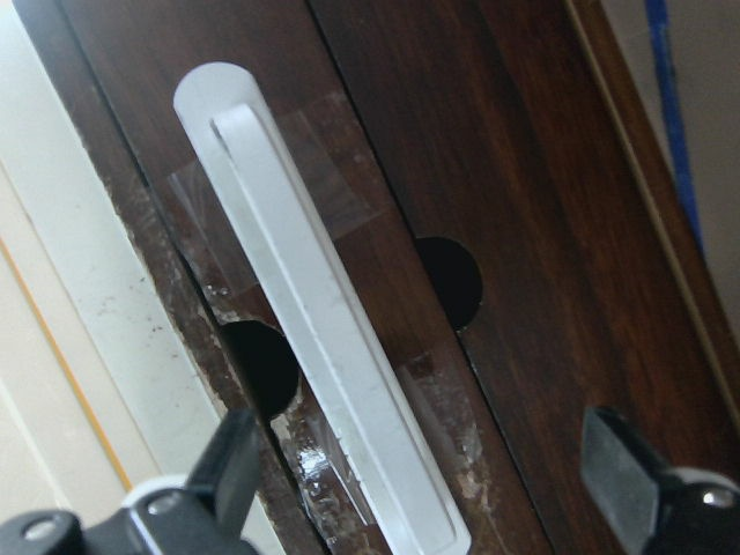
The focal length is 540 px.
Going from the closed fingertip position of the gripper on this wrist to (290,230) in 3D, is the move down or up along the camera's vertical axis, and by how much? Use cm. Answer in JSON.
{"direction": "up", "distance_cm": 5.2}

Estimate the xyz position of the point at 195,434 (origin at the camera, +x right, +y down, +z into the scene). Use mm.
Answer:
(-67, 58, 199)

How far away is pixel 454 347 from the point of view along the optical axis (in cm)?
21.1

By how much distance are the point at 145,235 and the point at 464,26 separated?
0.143 metres

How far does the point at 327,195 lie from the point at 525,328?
0.094 meters

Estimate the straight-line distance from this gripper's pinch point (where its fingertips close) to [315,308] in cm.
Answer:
4.3

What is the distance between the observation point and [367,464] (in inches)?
7.52

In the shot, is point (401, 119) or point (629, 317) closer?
point (401, 119)

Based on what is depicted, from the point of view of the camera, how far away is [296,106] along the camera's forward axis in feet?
0.652

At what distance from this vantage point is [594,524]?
22.4 centimetres

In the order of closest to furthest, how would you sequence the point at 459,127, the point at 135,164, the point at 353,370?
the point at 353,370 < the point at 135,164 < the point at 459,127

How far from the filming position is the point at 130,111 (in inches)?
7.42

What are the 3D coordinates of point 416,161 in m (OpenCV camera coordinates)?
(0.014, -0.044, 0.207)

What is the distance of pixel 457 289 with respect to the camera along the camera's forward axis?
0.692 ft

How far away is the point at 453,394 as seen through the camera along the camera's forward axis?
0.691ft

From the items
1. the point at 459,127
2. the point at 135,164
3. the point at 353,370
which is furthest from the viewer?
the point at 459,127

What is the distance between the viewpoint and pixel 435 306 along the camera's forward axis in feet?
0.686

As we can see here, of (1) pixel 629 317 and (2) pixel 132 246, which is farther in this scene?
(1) pixel 629 317

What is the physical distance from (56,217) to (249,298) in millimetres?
73

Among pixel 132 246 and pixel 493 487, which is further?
pixel 493 487

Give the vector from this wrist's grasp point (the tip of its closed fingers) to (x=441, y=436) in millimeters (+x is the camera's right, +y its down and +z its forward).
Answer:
(12, 24, 50)

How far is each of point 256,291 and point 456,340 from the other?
7.8 centimetres

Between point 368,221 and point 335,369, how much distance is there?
0.062 metres

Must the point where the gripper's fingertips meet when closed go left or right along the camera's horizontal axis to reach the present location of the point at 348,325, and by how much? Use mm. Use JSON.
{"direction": "left", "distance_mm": 21}

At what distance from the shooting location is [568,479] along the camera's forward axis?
221 mm

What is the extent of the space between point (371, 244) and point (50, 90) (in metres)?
0.125

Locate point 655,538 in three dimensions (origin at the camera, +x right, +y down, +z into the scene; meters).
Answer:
(0.041, 0.039, 0.080)
